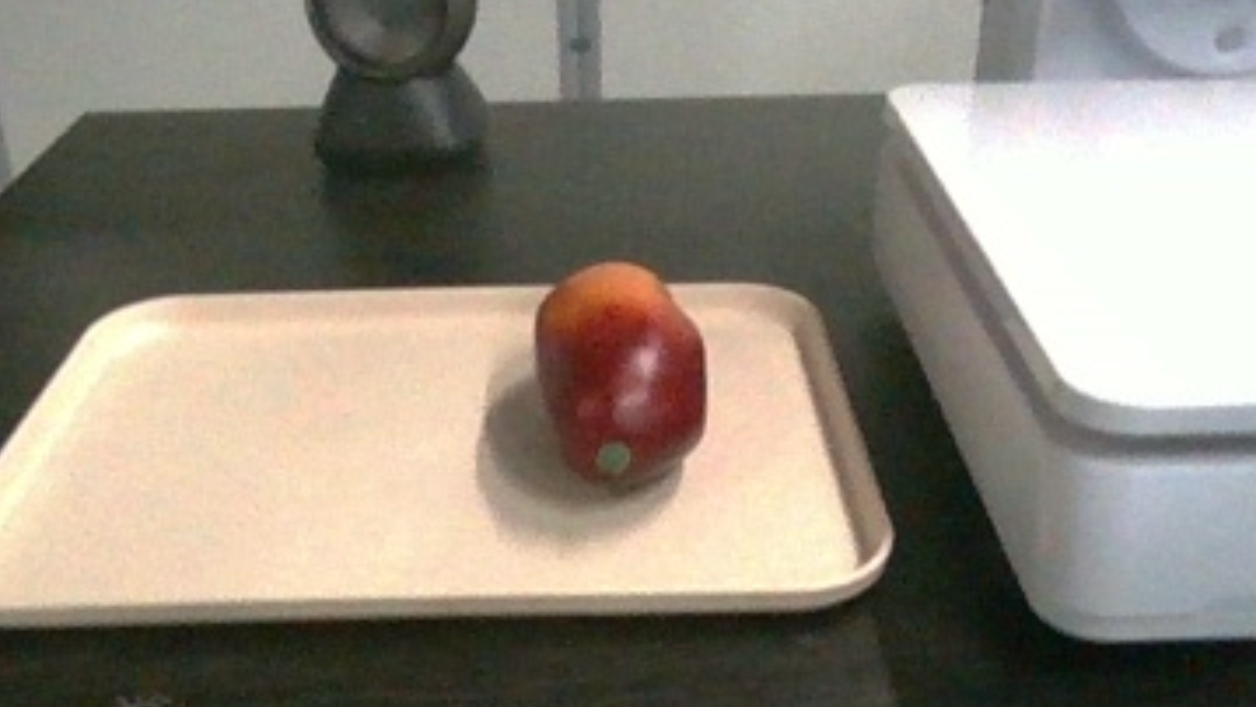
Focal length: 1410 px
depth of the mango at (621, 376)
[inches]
18.2 in.
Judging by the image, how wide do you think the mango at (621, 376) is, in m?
0.059 m.
